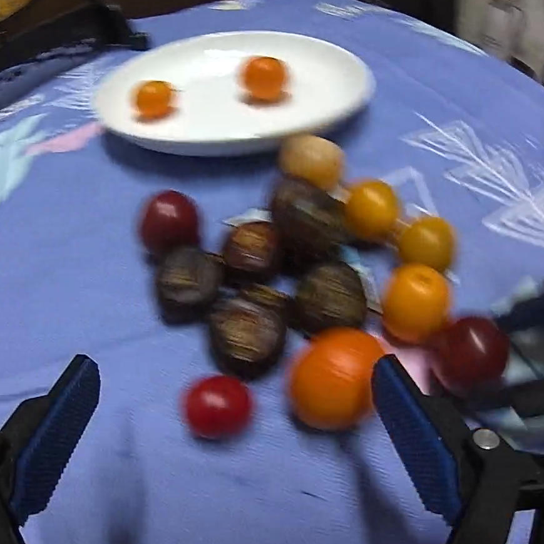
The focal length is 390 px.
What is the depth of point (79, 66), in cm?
51.7
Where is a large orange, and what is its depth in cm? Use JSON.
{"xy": [334, 379], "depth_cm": 13.2}
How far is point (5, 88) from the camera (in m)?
0.44
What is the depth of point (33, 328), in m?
0.21
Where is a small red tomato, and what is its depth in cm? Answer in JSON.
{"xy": [218, 405], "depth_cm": 14.5}
